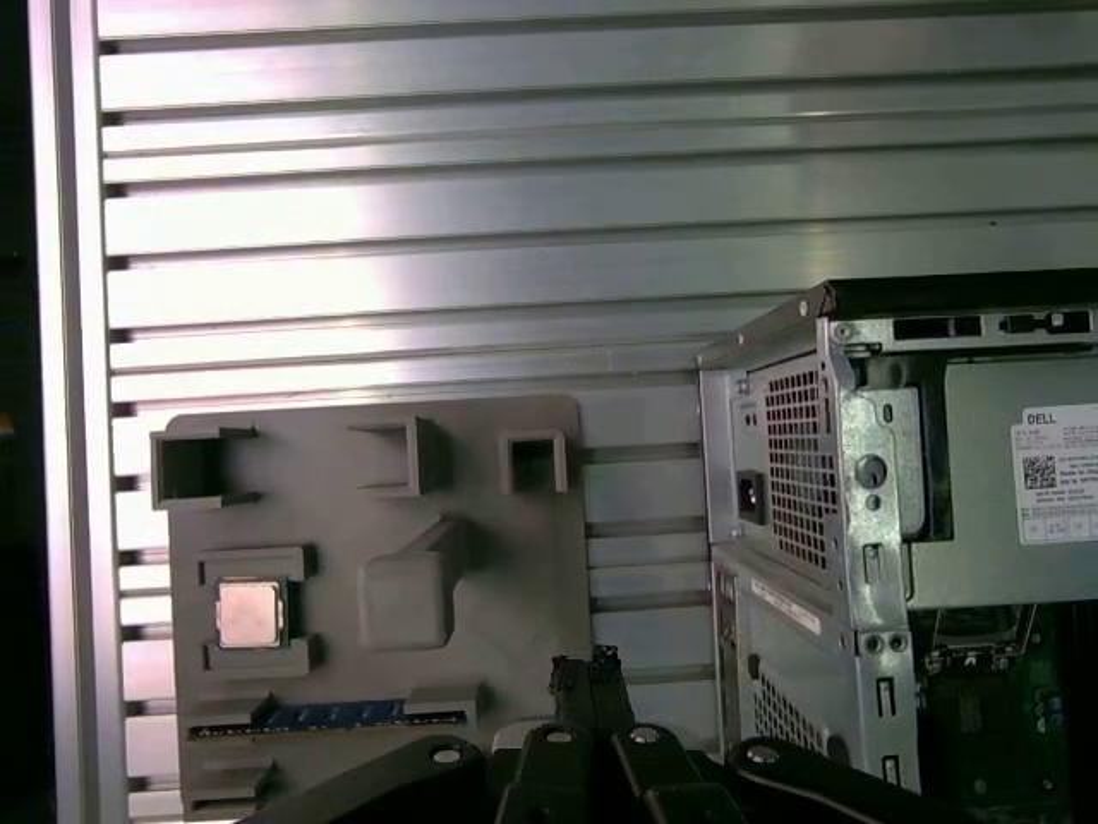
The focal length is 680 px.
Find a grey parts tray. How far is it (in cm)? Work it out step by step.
Location: (464, 519)
Endpoints: (173, 618), (588, 591)
Span in the image = √((588 - 173)² + (618 - 591)²) = 416 px
Real span ≈ 21.8 cm
Distance from the camera = focal length × real span / span in the image = 680 × 21.8 / 416 = 35.6 cm
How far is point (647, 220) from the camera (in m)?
0.372
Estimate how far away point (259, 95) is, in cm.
37.1
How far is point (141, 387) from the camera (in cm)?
36.5
